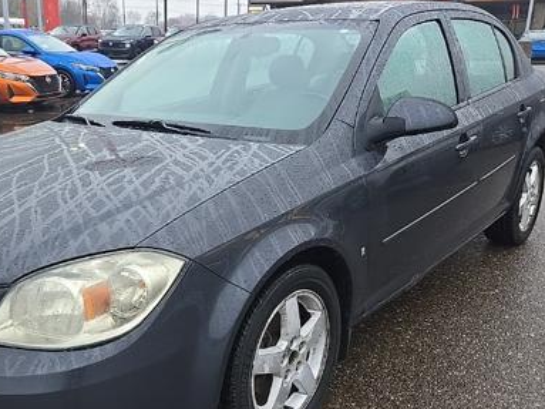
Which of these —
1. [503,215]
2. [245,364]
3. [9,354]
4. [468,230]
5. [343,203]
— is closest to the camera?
[9,354]

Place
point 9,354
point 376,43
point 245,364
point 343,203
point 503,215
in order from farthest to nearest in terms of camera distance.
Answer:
1. point 503,215
2. point 376,43
3. point 343,203
4. point 245,364
5. point 9,354

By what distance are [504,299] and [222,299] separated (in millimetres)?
2367

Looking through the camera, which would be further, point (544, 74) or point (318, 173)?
point (544, 74)

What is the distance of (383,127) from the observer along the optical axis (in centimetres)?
256

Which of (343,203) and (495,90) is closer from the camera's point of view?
(343,203)

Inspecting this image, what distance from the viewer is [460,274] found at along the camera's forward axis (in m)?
4.09

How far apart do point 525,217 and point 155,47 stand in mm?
2835

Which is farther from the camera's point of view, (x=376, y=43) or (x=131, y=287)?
(x=376, y=43)

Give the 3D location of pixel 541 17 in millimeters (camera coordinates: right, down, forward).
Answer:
(16994, -11806, 42900)

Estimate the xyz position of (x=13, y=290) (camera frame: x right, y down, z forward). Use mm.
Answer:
(-717, 235, 1670)

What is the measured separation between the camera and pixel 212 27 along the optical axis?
347cm

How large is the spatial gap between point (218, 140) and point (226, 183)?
1.47 feet

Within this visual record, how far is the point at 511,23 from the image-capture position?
4172cm

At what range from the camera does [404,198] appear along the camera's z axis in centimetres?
276

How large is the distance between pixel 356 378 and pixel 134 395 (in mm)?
1378

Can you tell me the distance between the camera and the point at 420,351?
309 centimetres

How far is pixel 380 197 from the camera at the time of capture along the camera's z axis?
102 inches

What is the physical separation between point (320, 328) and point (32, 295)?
44.9 inches

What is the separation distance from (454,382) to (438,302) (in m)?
0.88

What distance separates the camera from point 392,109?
259cm

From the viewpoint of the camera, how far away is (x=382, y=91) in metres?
2.73

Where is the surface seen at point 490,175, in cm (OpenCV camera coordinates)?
(121, -15, 367)
